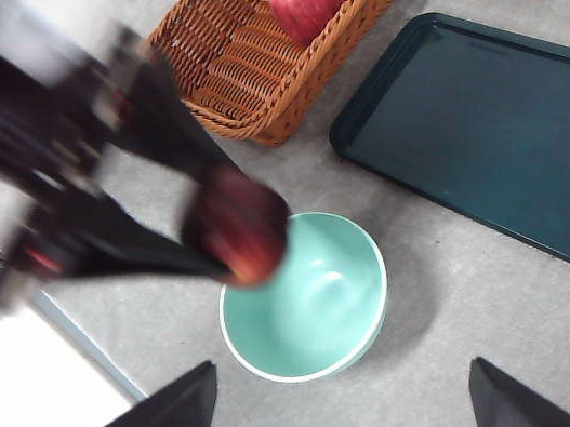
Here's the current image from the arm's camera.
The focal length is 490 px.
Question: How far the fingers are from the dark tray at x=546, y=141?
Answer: Approximately 312 millimetres

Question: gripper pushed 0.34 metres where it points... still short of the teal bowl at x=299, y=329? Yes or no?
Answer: No

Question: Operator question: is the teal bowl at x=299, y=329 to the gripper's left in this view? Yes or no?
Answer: Yes

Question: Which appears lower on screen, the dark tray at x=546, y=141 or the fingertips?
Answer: The fingertips

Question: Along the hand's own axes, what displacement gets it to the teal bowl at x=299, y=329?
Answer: 34 millimetres to the left; 116 millimetres down; 229 millimetres forward

